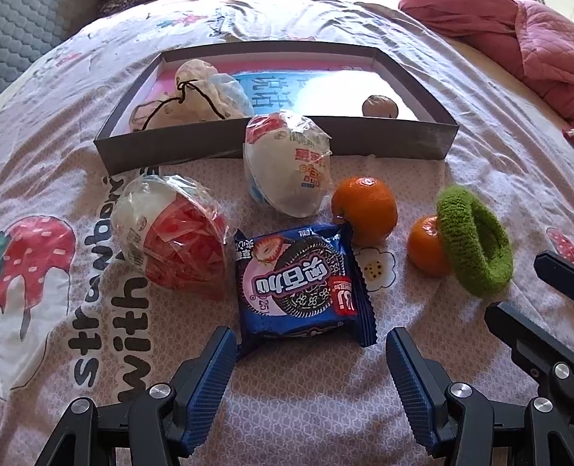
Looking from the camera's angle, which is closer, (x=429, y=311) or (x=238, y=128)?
(x=429, y=311)

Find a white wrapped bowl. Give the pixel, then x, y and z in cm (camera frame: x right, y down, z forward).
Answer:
(288, 163), at (0.0, -3.6, 15.1)

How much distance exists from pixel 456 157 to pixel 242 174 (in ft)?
0.651

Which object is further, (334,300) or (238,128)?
(238,128)

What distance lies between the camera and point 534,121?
14.03 inches

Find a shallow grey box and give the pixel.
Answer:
(191, 146)

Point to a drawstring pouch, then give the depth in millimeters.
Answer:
(195, 91), 202 millimeters

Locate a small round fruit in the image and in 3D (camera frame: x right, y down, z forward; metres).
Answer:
[379, 106], at (0.078, -0.111, 0.230)

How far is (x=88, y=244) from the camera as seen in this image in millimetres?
161

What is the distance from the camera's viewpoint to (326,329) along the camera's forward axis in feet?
0.418

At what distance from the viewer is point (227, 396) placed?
0.120 m

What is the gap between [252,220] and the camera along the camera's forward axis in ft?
0.575

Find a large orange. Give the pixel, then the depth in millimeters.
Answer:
(365,208), 157 millimeters

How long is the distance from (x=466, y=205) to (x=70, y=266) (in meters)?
0.242

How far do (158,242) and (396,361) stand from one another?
0.107 meters

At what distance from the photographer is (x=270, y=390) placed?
0.401 feet

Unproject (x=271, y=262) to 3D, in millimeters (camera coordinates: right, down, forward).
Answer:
(-8, 14, 140)

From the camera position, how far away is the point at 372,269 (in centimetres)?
16.5

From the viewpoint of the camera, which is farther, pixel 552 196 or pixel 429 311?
pixel 552 196

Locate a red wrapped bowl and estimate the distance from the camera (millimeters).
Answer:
(171, 239), 117 millimeters

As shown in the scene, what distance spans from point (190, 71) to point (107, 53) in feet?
1.261

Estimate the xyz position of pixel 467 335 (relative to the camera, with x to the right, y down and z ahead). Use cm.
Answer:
(10.5, 5.9, 14.2)

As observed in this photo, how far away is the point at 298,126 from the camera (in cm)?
15.7
